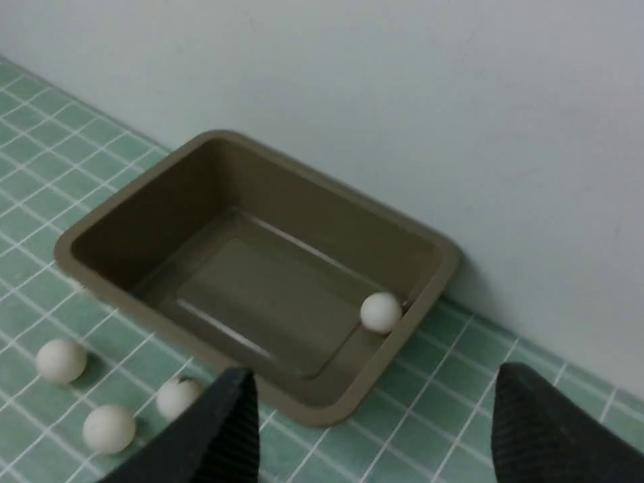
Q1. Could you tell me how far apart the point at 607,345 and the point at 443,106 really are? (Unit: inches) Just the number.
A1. 10.2

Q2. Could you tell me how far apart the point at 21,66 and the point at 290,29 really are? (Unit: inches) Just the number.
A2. 20.9

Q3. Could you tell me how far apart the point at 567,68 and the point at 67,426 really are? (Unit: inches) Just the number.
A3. 18.9

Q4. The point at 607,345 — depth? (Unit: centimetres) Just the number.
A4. 52.5

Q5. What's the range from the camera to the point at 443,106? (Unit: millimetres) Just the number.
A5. 461

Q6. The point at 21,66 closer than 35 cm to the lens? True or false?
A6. False

